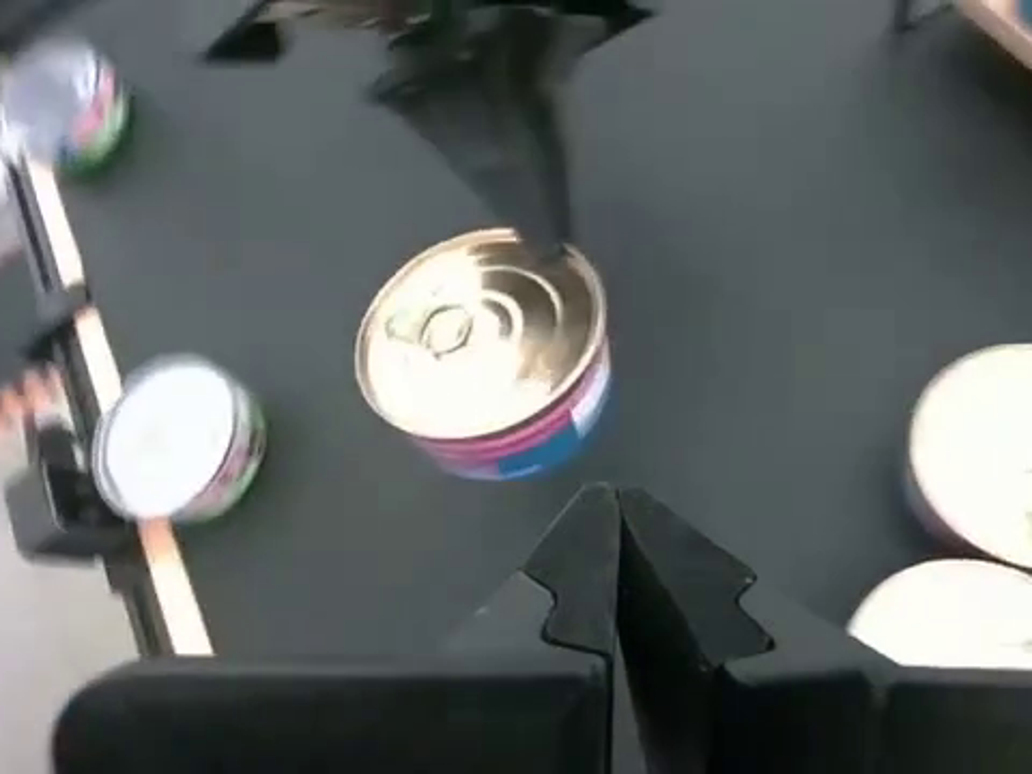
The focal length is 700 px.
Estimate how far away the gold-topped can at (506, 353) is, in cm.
22.8
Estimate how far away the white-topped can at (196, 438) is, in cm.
37.9
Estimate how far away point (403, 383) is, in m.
0.220
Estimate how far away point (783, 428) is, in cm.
32.2
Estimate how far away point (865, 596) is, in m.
0.292
